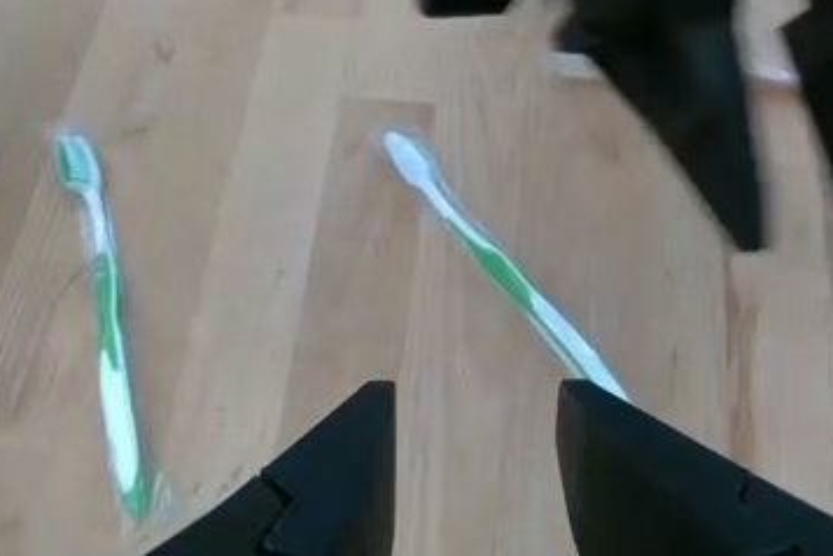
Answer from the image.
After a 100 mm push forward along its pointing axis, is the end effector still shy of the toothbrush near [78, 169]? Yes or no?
yes
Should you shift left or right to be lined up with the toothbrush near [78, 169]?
left
